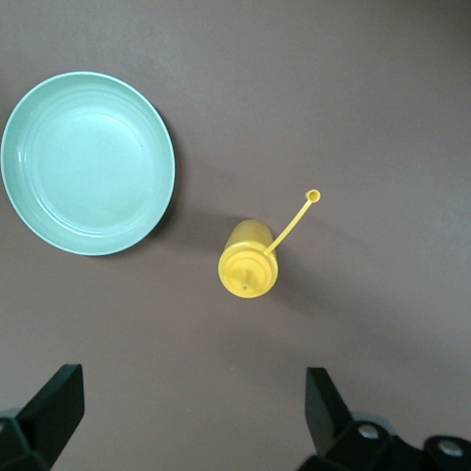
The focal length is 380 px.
(1) Sideways adjustment for the yellow squeeze bottle at pixel [247, 264]?
A: left: 1.2 inches
B: right: 1.2 inches
Solution: B
(2) Vertical offset of the yellow squeeze bottle at pixel [247, 264] w.r.t. gripper axis, end-effector frame.
A: up: 0.9 inches
B: down: 0.9 inches
Solution: A
(3) How far in front of the tool tip does the yellow squeeze bottle at pixel [247, 264] sit along the gripper's axis, ignoring sideways offset?
A: 7.7 inches
B: 11.6 inches
C: 5.2 inches
D: 17.4 inches
Solution: C
